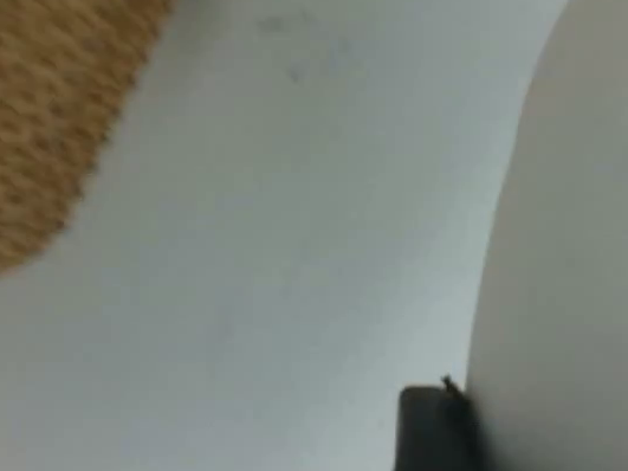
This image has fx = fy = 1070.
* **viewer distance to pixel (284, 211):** 10 inches
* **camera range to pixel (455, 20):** 9 inches
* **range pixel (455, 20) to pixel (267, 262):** 3 inches
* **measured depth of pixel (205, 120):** 10 inches
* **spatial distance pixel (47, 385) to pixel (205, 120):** 3 inches
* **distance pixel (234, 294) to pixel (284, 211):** 1 inch
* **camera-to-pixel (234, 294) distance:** 10 inches
